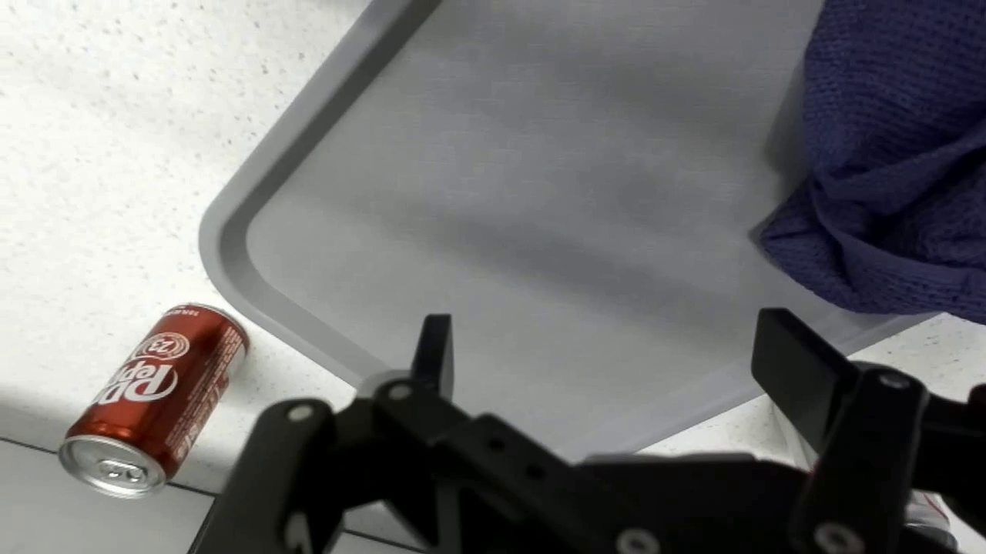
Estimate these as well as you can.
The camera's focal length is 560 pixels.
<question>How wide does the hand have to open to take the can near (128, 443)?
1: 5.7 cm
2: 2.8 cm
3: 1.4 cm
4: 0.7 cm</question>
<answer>1</answer>
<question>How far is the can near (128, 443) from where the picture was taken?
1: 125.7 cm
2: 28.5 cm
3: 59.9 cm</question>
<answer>2</answer>
